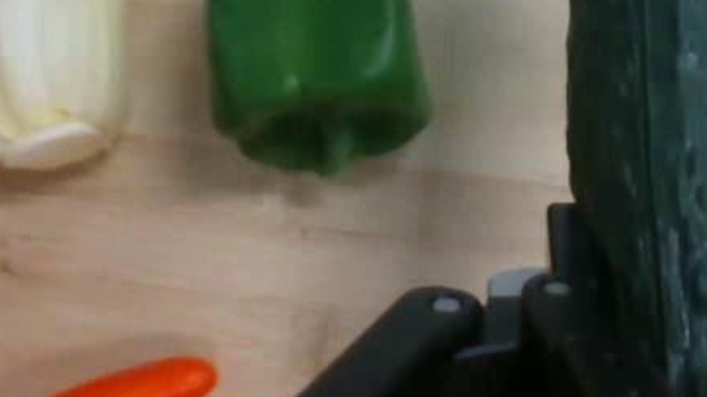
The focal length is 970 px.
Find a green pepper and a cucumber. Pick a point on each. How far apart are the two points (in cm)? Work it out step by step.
Green pepper: pixel (313, 58), depth ≈ 28.0 cm
Cucumber: pixel (662, 137), depth ≈ 14.7 cm
Gap across the image ≈ 7.9 cm
Depth gap = 28.0 - 14.7 = 13.3 cm
Straight-line distance = √(gap across the image² + depth gap²) = √(7.9² + 13.3²) = 15.5 cm
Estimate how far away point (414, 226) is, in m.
0.324
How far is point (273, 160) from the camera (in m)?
0.316
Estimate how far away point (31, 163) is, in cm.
30.0
